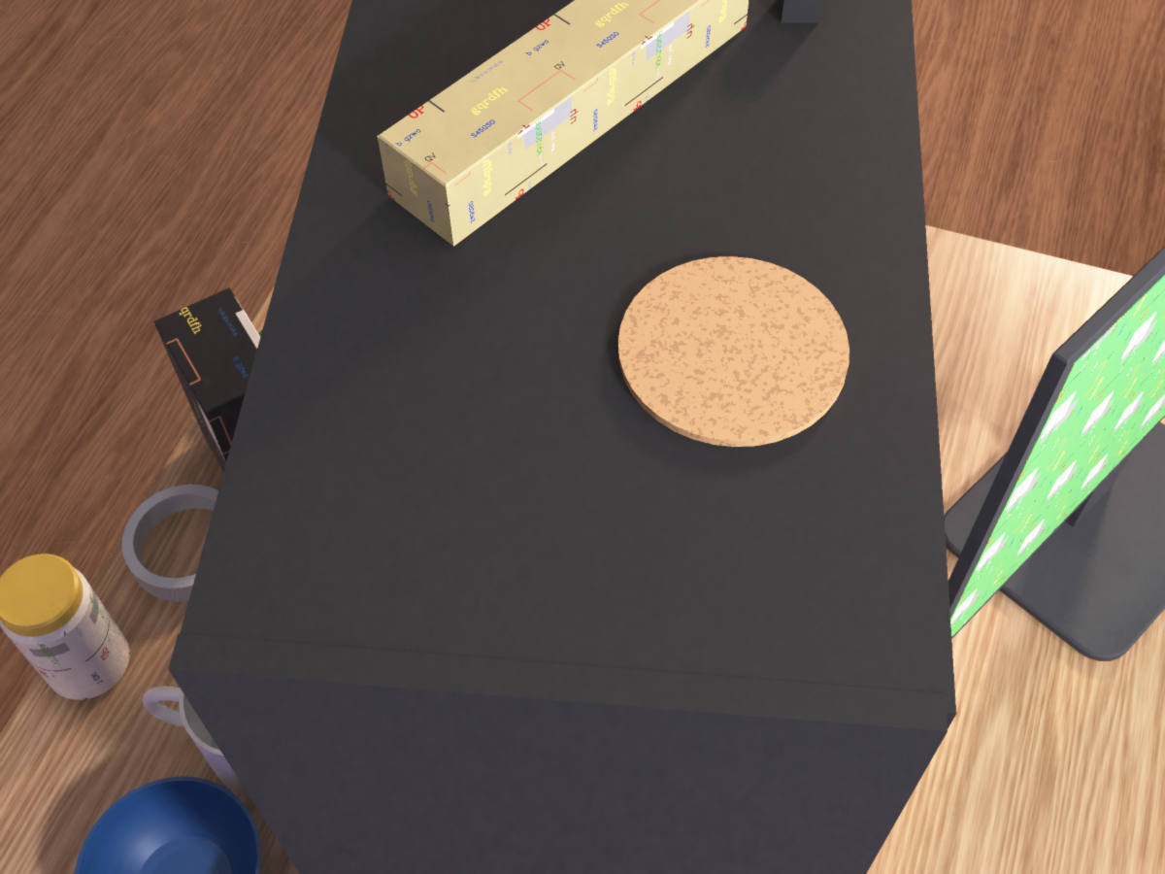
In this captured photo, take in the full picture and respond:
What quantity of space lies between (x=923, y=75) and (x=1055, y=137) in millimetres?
277

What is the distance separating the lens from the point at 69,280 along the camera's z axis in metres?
2.376

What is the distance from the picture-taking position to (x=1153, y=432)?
3.746 ft

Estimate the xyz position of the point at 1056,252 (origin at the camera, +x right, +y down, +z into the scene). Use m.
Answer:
(0.822, -0.321, 2.388)

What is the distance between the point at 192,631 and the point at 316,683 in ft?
0.164

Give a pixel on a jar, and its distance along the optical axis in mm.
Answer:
[61,626], 944 mm

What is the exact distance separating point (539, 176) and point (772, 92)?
12.1 centimetres

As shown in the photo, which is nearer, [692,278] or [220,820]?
[692,278]

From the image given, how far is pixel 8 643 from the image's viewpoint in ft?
6.567

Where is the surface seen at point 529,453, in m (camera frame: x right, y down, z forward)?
(-0.020, 0.006, 0.533)

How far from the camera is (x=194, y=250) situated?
241.1 centimetres

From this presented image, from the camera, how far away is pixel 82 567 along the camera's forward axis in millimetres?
2069

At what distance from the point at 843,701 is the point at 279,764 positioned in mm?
233

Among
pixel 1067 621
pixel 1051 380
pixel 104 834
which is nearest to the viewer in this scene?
pixel 1051 380

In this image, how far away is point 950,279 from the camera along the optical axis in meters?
1.247

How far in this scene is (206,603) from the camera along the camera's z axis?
0.499 meters

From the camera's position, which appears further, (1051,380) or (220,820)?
(220,820)

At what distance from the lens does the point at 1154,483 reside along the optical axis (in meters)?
1.115
